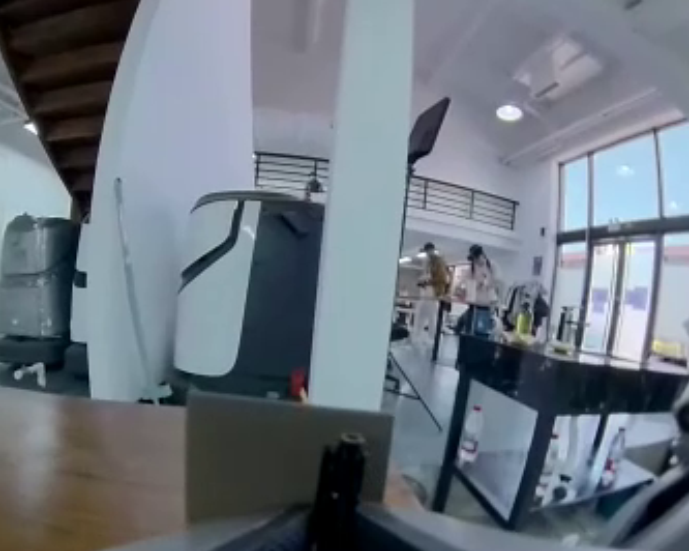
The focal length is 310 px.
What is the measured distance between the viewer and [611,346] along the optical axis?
4.786 metres

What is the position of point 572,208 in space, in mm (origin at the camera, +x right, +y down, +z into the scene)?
(4755, -1604, 6003)

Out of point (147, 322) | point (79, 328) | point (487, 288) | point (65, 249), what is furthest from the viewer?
point (487, 288)

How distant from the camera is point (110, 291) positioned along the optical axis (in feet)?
3.131

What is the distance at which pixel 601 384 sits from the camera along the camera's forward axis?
674 millimetres

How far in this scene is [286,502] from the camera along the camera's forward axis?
3.90 inches

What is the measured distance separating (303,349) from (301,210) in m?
0.561

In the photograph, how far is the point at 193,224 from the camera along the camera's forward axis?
1.309 m

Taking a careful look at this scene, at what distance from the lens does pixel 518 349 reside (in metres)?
0.812

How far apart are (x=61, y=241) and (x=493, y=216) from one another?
7.423 meters

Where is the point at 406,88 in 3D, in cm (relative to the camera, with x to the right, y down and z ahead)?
(19.1, -58.0, 93.1)

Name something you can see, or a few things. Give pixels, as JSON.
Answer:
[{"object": "upright pen", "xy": [334, 502]}]

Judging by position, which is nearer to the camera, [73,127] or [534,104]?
[73,127]

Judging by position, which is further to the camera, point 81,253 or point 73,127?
point 73,127

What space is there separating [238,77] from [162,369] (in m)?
2.663

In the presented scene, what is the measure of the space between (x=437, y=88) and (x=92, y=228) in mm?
6611

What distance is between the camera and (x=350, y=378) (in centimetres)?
85.6

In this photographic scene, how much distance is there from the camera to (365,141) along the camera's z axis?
90.5cm
